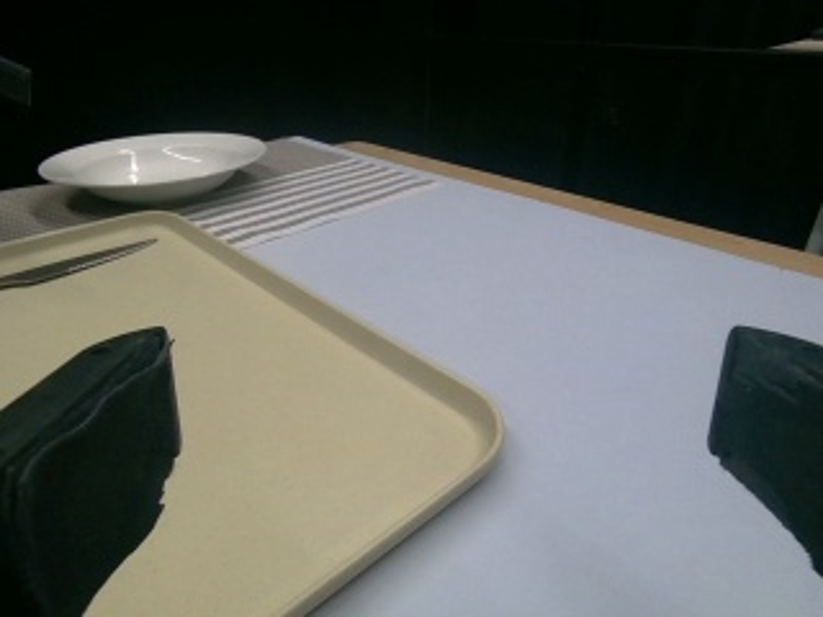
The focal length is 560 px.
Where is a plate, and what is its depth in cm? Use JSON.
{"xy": [163, 152], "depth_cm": 62.0}
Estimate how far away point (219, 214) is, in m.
0.50
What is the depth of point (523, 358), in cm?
29.7
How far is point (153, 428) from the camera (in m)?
0.08
